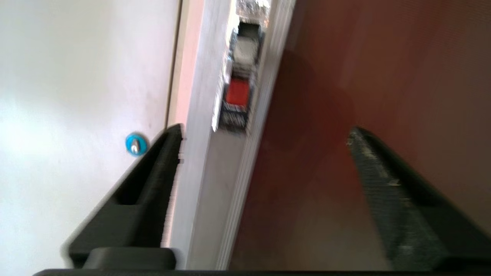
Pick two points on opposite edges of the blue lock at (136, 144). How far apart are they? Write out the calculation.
Real size ≈ 5.0 cm
Opposite edges: (136, 133), (136, 156)
Size in the image = 156 − 133 = 23 px
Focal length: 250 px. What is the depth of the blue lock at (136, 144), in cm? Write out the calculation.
Distance from the camera = focal length × real size / size in the image = 250 × 5.0 / 23 = 54.3 cm
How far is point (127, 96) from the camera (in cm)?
51.4
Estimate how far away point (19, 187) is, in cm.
63.8
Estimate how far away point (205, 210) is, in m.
0.285
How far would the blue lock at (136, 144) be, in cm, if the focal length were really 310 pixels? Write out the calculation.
Distance from the camera = focal length × real size / size in the image = 310 × 5.0 / 23 = 67.4 cm
